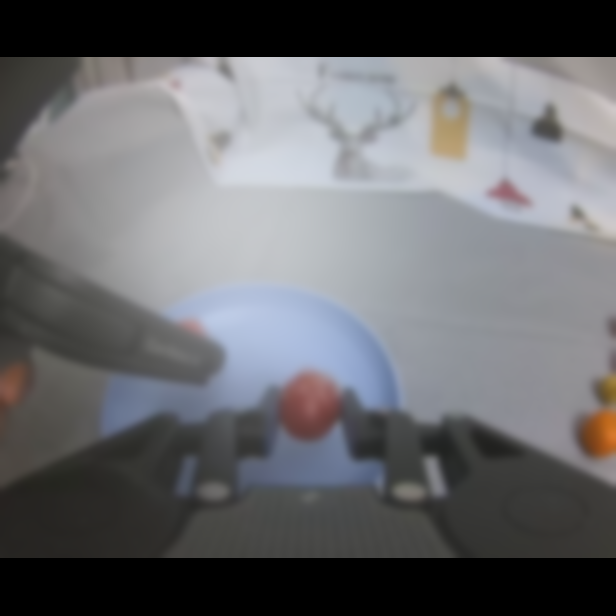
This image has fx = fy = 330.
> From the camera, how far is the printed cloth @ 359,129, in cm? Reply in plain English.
That's 47.8 cm.
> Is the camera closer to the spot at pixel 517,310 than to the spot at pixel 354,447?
no
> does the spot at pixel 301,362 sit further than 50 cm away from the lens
no
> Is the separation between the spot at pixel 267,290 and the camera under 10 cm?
no
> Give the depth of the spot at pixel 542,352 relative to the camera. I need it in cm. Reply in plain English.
Roughly 24.1 cm.
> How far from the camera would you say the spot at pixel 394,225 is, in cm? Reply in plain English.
Looks like 36.9 cm.
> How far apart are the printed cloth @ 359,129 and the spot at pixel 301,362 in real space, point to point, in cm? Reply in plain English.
About 41.4 cm apart.
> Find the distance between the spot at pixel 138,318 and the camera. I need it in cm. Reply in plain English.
The camera is 9.0 cm from the spot at pixel 138,318.
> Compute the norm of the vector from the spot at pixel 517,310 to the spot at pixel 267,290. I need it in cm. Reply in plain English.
Estimated: 23.5 cm.
